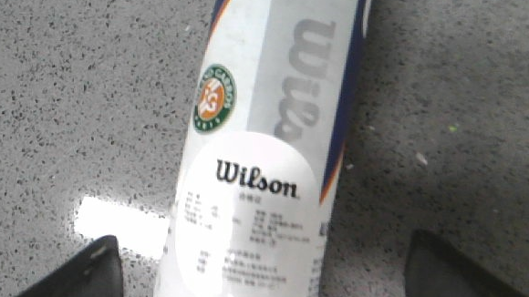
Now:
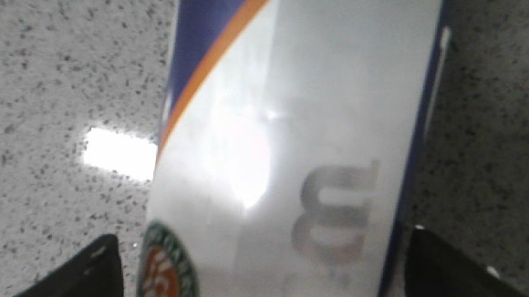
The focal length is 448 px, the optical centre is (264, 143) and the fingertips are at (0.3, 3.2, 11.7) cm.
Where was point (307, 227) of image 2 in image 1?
[297, 52]
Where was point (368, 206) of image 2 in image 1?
[330, 47]
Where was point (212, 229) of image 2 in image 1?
[244, 57]
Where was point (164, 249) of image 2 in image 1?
[215, 77]
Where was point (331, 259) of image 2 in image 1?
[311, 71]
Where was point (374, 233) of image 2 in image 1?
[334, 63]
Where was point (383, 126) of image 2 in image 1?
[337, 5]
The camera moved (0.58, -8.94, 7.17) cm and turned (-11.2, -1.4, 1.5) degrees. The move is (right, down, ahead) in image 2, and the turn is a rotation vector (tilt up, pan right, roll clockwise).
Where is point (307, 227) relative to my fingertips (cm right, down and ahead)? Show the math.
Match in image 1: (297, 52)
Lens distortion: small
Without the rotation = (297, 52) rotated by (11.2, 1.4, -1.5) degrees = (307, -46)
Shift in y = -46 - 227 = -273 px
Pixels from centre = -46 - 143 = -189 px
Depth = (focal length * move down - pixels from centre * move ahead) / shift = (448 * (-8.94) - (-189) * 7.17) / (-273) = (-4005.12 - (-1355.13)) / (-273) = -2649.99 / (-273) = 9.7 cm
Right of the camera = (x - centre x) * depth / focal length = (307 - 264) * 9.7 / 448 = 0.9 cm
Down from the camera = (y - centre y) * depth / focal length = (227 - 143) * 9.7 / 448 = 1.8 cm
Offset = (right, down, depth) - fingertips = (0.9, 1.8, 9.7) - (0.3, 3.2, 11.7) = (0.6, -1.4, -2.0) cm
If I closed now, would that point be between the fingertips? no
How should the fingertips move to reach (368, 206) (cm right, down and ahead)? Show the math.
Match in image 1: (330, 47)
Lens distortion: small
Without the rotation = (330, 47) rotated by (11.2, 1.4, -1.5) degrees = (342, -53)
Shift in y = -53 - 206 = -259 px
Pixels from centre = -53 - 143 = -196 px
Depth = (focal length * move down - pixels from centre * move ahead) / shift = (448 * (-8.94) - (-196) * 7.17) / (-259) = (-4005.12 - (-1405.32)) / (-259) = -2599.8 / (-259) = 10.0 cm
Right of the camera = (x - centre x) * depth / focal length = (368 - 264) * 10.0 / 448 = 2.3 cm
Down from the camera = (y - centre y) * depth / focal length = (206 - 143) * 10.0 / 448 = 1.4 cm
Offset = (right, down, depth) - fingertips = (2.3, 1.4, 10.0) - (0.3, 3.2, 11.7) = (2.0, -1.8, -1.7) cm
If I closed now, would that point be between the fingertips? no
